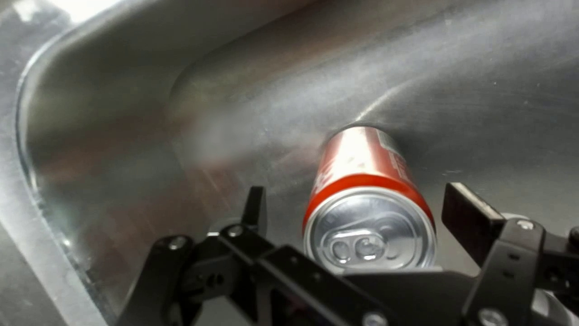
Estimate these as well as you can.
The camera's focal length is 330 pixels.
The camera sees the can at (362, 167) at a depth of 14.9 centimeters.
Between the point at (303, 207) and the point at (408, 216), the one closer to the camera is the point at (408, 216).
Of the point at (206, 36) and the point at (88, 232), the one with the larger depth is the point at (206, 36).
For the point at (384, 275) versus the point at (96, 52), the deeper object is the point at (96, 52).
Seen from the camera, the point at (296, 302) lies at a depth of 8.1 centimeters.
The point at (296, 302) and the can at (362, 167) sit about 8.1 centimeters from each other.
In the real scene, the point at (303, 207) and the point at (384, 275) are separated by 15.9 centimeters, point to point.
